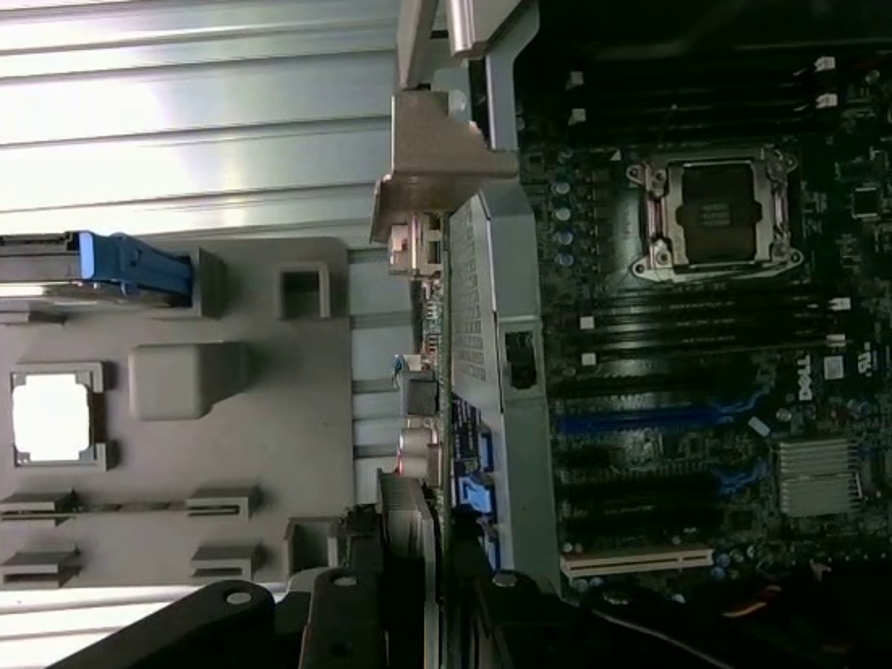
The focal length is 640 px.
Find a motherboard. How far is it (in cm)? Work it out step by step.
Position in the image: (714, 203)
Opposite edges: (705, 64), (743, 578)
Span in the image = √((743 - 705)² + (578 - 64)²) = 515 px
Actual span ≈ 30.3 cm
Distance from the camera = focal length × actual span / span in the image = 640 × 30.3 / 515 = 37.7 cm
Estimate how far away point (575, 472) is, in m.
0.37
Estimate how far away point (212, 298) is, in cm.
36.4
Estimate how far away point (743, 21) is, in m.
0.33
